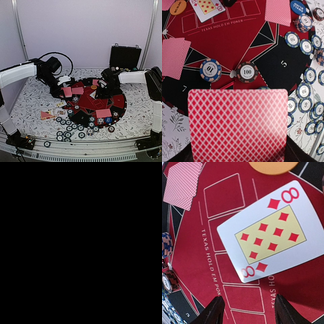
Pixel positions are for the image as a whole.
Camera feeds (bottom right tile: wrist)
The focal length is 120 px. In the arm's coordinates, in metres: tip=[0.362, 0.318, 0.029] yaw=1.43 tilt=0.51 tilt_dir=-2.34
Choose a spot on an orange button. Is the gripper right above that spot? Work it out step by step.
Orange button: at (273, 166)
Going straight down, the gripper lands at: (255, 292)
Offset right in the picture ≈ 0.020 m
Offset up in the picture ≈ 0.115 m
Picture right, in the arm's axes = (cos(yaw), sin(yaw)) = (cos(1.43), sin(1.43)) = (0.140, 0.990)
Picture up, in the arm's axes = (-sin(yaw), cos(yaw)) = (-0.990, 0.140)
Move = offset right × picture right + offset up × picture up = 0.020 × (0.140, 0.990) + 0.115 × (-0.990, 0.140) = (-0.111, 0.036) m
Goal = tip + move = (0.362, 0.318) + (-0.111, 0.036) = (0.251, 0.354) m
Length of the move = √((-0.111)² + 0.036²) = 0.117 m
Lined up (within 0.02 m)? 0.117 ≥ 0.02, so no
